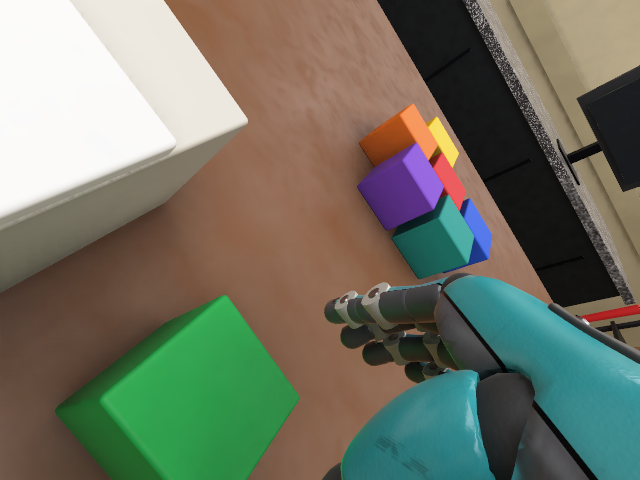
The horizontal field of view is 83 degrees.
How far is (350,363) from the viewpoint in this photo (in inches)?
10.08

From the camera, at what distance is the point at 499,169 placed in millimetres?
2079

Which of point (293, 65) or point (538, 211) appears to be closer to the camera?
point (293, 65)

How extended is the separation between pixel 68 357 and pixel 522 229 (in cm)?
243.7

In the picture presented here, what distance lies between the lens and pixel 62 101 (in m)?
0.09

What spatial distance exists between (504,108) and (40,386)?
7.269 feet

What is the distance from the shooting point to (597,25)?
331.8cm

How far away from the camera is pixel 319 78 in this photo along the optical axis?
37.4 cm

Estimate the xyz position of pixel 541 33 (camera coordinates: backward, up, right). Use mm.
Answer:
(-3480, 1978, 2121)

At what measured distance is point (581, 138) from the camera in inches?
147.79

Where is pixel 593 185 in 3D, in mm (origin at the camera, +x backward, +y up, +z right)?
(-3954, 593, 2976)

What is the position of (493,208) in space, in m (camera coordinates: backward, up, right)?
(-0.678, 0.059, 0.324)

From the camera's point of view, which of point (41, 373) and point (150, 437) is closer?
point (150, 437)

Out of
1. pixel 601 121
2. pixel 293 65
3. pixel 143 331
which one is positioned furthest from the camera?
pixel 601 121

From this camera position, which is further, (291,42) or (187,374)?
(291,42)

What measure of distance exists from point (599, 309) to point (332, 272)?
5.63m

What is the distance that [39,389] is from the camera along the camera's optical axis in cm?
13.4

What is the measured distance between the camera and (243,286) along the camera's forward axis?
215 millimetres

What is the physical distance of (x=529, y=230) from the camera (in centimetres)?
217.5

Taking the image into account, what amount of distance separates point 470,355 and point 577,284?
2655 mm

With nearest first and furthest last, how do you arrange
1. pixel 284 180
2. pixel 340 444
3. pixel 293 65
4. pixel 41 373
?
pixel 41 373
pixel 340 444
pixel 284 180
pixel 293 65

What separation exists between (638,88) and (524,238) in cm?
92.1

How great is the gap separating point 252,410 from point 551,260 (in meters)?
2.52
